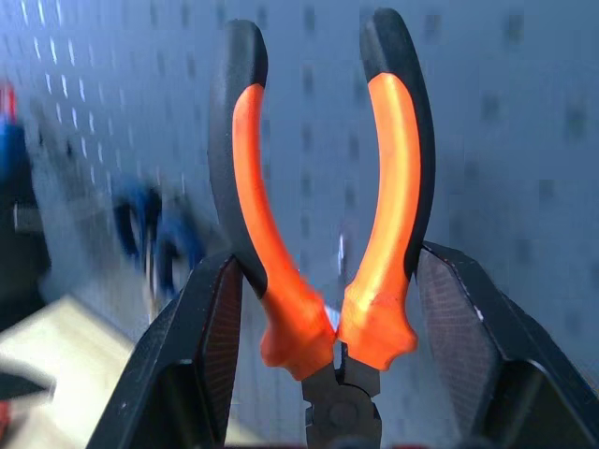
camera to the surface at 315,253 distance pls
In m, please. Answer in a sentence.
The surface at 315,253 appears at a camera distance of 0.188 m.
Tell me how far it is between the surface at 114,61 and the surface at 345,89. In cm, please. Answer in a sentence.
The straight-line distance between the surface at 114,61 and the surface at 345,89 is 15.4 cm.
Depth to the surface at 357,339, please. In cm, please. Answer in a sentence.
The surface at 357,339 lies at roughly 8.7 cm from the camera.
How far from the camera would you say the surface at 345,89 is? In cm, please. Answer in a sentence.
From where the picture was taken, the surface at 345,89 is about 14.5 cm away.
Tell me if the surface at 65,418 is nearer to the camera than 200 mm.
no
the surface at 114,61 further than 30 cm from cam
no
